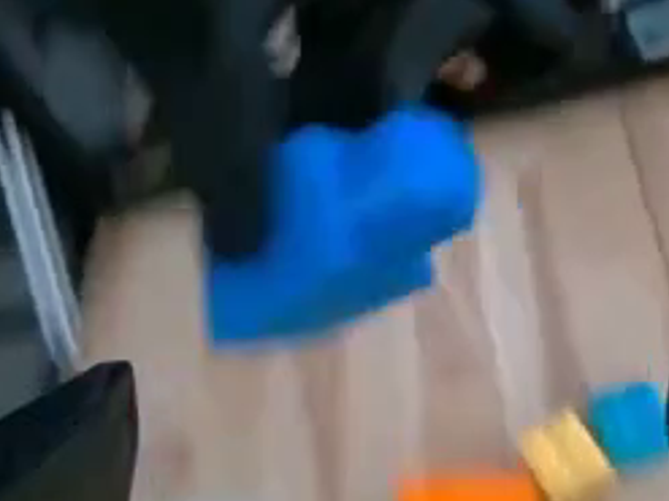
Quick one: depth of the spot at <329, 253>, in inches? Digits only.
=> 6.7
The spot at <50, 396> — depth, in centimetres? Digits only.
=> 9.3
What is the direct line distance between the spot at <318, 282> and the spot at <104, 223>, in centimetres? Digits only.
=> 50.9
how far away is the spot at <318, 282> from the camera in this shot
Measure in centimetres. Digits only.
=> 17.2
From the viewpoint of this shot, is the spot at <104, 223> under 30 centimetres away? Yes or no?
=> no
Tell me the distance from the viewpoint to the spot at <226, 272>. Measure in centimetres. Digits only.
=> 18.3
